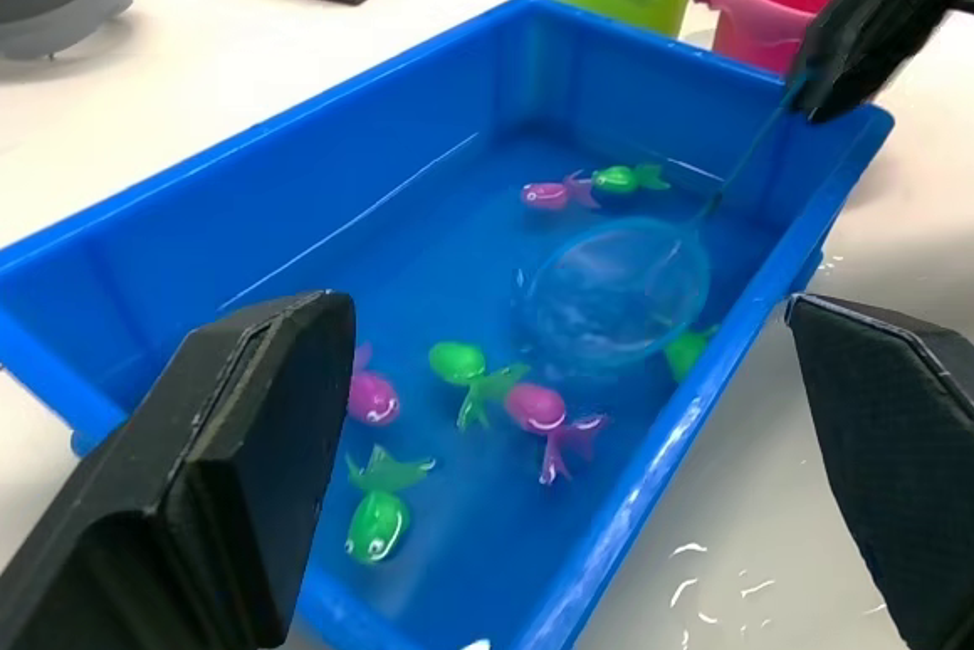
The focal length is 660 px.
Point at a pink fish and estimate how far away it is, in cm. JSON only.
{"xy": [539, 412], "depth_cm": 22.7}
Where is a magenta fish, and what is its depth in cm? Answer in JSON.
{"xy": [555, 197], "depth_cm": 32.5}
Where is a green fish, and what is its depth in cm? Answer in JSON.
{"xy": [457, 365], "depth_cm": 24.0}
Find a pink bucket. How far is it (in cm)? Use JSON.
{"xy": [766, 26], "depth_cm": 32.7}
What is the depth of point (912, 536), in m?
0.071
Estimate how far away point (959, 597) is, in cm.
6.4
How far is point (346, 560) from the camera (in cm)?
19.9
